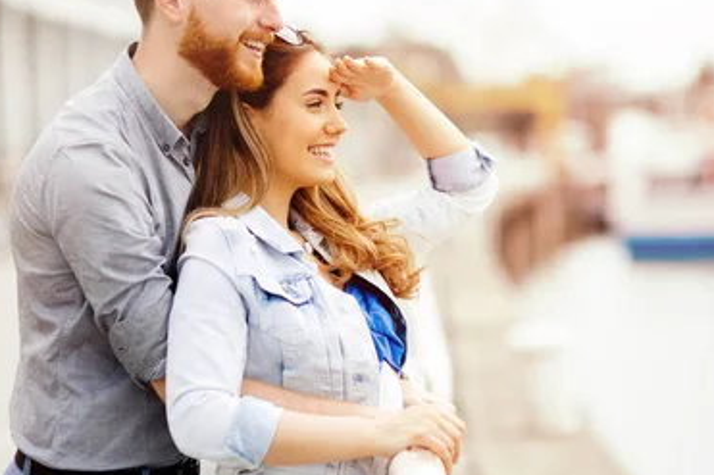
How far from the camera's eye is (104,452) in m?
2.39

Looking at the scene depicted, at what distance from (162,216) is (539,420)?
10287mm

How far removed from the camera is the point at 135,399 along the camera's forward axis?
2.40 metres

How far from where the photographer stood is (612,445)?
22099mm

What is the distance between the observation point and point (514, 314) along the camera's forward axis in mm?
19424

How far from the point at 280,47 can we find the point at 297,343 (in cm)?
52

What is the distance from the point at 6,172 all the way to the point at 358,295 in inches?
1181

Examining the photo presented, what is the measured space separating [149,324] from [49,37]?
4217cm

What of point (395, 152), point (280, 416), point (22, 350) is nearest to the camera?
point (280, 416)

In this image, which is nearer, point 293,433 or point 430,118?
point 293,433

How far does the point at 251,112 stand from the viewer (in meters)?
2.36

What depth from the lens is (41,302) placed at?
2.39 metres

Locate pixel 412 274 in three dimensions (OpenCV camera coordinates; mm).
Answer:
(103, 67, 2522)

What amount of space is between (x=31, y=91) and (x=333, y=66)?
39967 mm

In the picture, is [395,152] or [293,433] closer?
[293,433]

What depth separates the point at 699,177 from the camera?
238 feet

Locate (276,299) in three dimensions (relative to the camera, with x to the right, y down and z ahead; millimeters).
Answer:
(-129, 98, 2198)

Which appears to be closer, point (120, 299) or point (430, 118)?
point (120, 299)

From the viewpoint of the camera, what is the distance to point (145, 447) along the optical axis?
7.91ft

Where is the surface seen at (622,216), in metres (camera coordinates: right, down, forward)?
(13.00, -1.03, 66.69)

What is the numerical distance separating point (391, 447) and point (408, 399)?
0.74 feet

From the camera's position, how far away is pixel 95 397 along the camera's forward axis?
93.8 inches

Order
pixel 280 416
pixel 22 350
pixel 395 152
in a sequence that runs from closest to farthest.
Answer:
pixel 280 416 → pixel 22 350 → pixel 395 152
